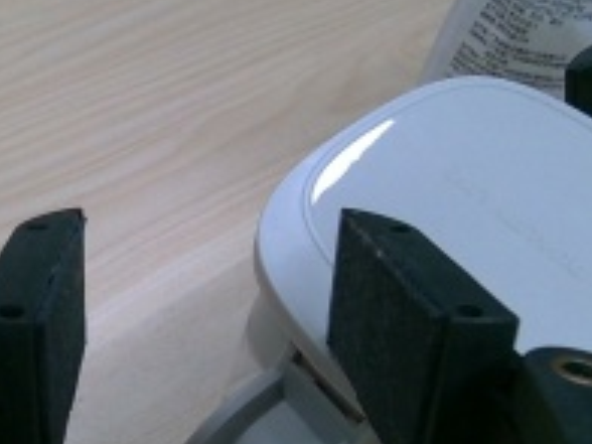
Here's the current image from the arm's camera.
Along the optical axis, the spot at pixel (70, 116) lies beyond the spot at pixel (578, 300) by 165 mm.
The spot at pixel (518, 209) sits 145 mm from the camera.
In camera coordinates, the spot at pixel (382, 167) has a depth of 146 mm.
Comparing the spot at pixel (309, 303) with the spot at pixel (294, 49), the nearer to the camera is the spot at pixel (309, 303).
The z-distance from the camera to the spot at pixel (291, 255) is 129 mm.
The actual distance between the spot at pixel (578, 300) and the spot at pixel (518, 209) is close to 22 mm.
